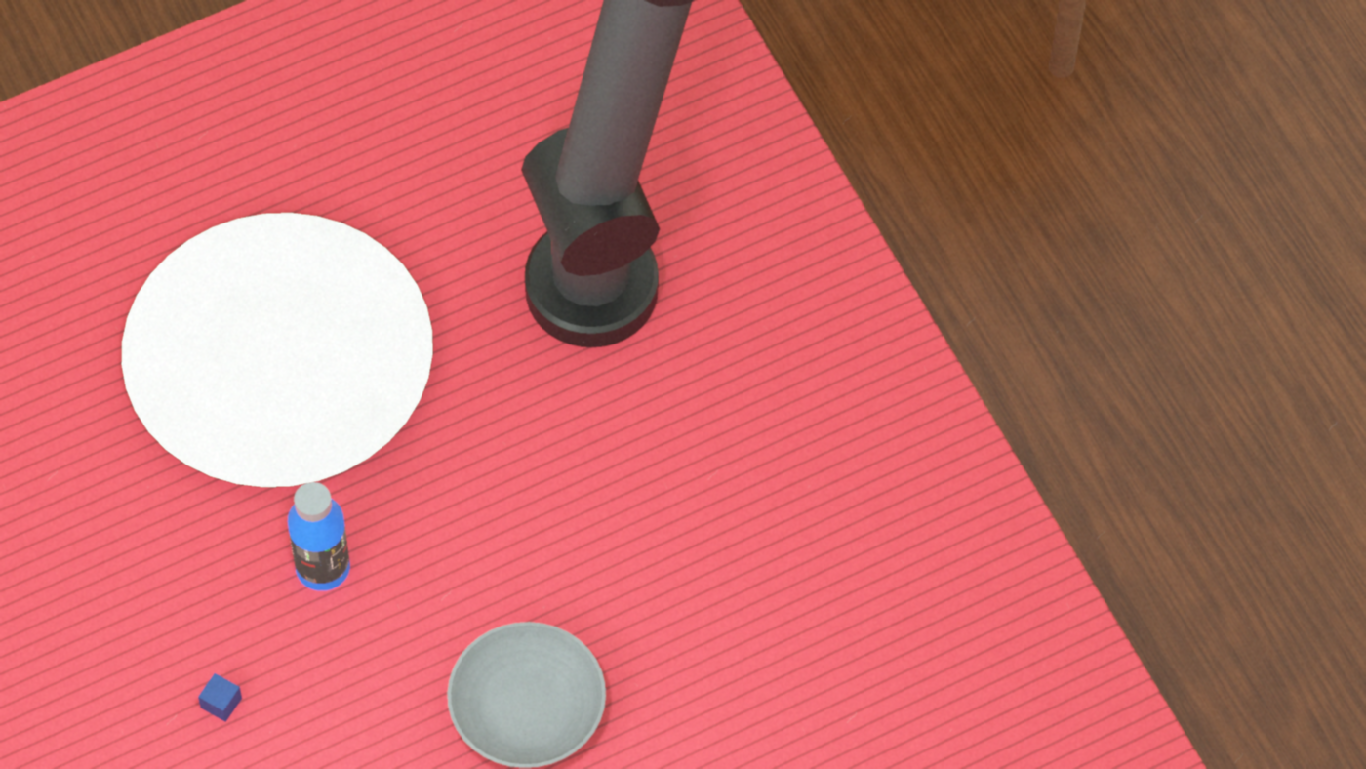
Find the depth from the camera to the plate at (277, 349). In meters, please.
3.62

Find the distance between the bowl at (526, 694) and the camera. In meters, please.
3.47

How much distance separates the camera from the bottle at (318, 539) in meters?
3.43

